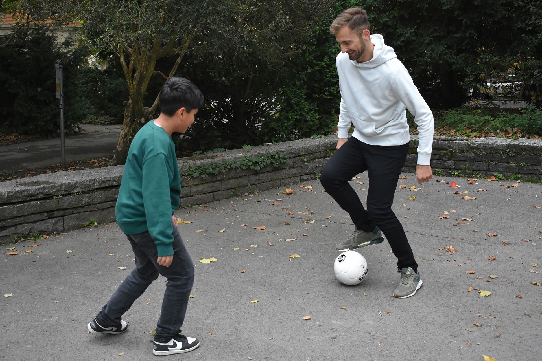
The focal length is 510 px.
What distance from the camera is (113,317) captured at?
3.25 meters

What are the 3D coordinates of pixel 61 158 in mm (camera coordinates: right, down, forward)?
(-3926, -416, 9594)

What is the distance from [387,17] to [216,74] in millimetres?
5152

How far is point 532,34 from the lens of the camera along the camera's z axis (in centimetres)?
1078

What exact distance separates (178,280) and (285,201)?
13.0 ft

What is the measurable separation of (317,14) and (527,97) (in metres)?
5.94

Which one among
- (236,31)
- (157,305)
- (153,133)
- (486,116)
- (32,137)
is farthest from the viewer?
(32,137)

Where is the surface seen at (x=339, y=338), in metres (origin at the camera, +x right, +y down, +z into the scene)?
(0.45, 1.03, 3.35)

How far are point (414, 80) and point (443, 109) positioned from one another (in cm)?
129

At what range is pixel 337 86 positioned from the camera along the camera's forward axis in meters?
9.34

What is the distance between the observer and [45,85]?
13.7m

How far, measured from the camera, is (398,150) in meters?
4.01

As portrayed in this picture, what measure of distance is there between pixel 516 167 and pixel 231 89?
4855mm

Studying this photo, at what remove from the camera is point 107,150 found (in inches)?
438

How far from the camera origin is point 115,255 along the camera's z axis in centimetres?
494

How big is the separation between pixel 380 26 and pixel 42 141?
8915 mm

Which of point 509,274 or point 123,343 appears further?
point 509,274

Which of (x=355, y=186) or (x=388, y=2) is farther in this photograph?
(x=388, y=2)

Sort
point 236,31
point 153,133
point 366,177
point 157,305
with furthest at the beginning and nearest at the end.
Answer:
point 366,177
point 236,31
point 157,305
point 153,133

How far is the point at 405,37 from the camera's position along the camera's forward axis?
37.3ft

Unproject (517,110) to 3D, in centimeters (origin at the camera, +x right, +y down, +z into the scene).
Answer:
(558, -160, 1159)

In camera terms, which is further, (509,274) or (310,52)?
(310,52)

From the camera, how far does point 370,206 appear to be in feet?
13.1
